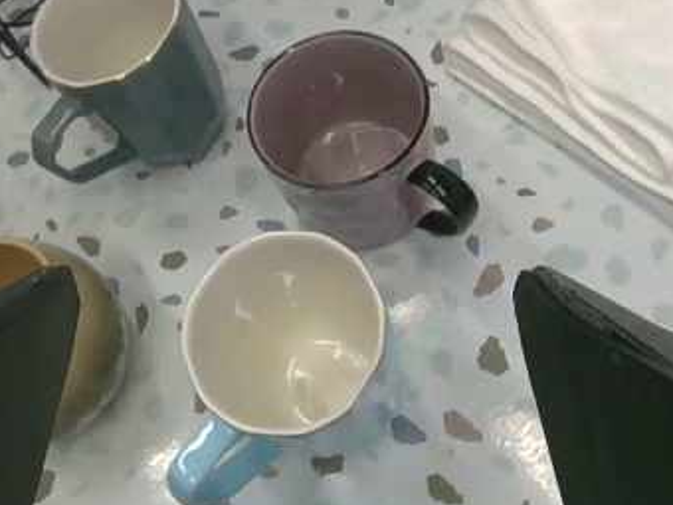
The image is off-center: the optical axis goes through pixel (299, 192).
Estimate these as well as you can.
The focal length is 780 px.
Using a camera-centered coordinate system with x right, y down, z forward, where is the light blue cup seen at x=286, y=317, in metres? (-0.006, 0.058, 0.363)
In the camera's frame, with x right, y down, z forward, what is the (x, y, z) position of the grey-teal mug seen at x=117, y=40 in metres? (-0.100, -0.084, 0.432)
